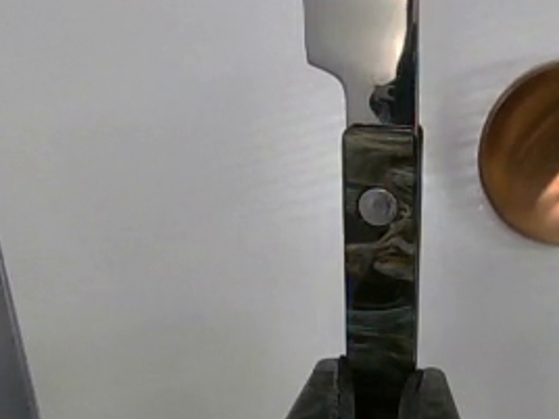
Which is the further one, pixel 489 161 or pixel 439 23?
pixel 439 23

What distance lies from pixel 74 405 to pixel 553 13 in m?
0.18

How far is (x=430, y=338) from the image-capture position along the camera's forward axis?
23.0 cm

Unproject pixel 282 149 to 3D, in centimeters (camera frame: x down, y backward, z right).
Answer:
(-1.7, -24.1, 0.2)

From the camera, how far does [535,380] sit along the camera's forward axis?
0.729 feet

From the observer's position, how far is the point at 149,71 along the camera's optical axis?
251 mm

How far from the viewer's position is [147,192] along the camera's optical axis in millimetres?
251

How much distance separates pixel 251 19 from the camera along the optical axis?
24.4 cm

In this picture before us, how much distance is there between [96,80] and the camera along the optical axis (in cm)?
25.5

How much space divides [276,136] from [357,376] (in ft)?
0.40

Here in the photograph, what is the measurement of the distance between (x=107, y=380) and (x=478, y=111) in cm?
13.6

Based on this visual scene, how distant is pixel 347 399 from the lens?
119mm

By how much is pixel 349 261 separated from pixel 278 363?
112 millimetres

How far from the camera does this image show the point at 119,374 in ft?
0.83

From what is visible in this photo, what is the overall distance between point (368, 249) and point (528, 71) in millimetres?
93

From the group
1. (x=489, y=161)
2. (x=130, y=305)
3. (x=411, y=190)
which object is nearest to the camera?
(x=411, y=190)

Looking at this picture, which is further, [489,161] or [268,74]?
[268,74]

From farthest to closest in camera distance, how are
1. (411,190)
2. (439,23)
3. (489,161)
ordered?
(439,23), (489,161), (411,190)

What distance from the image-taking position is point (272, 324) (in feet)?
0.79

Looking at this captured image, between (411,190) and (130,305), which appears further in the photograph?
(130,305)

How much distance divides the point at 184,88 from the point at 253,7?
0.03 metres

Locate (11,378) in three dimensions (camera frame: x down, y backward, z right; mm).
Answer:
(54, -270, -84)

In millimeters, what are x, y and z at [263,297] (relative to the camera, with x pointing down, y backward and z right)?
(26, -242, -4)
